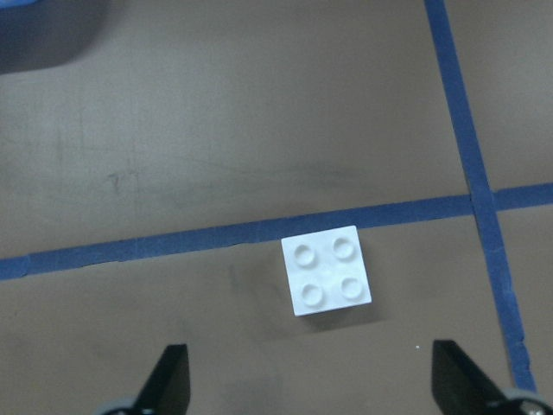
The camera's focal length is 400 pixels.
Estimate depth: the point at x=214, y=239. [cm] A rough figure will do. Somewhere near 19 cm.
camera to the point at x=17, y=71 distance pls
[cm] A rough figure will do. I'd say 21 cm.
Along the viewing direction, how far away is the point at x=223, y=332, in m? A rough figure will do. 0.18 m from the camera.
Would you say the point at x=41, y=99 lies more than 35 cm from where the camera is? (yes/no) No.
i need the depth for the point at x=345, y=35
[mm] That's 204 mm.
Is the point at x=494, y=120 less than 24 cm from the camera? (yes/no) Yes.
